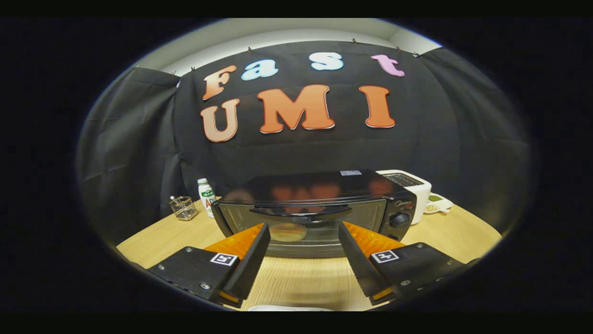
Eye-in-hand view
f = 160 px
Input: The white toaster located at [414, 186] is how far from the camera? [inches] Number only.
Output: 12.0
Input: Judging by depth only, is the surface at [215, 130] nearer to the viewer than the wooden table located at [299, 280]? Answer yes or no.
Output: No.
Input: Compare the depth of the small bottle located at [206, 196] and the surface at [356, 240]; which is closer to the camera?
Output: surface at [356, 240]
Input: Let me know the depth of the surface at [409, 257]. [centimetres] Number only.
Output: 5.7
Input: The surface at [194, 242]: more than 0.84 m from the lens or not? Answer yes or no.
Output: No.
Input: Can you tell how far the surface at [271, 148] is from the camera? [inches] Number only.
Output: 32.0
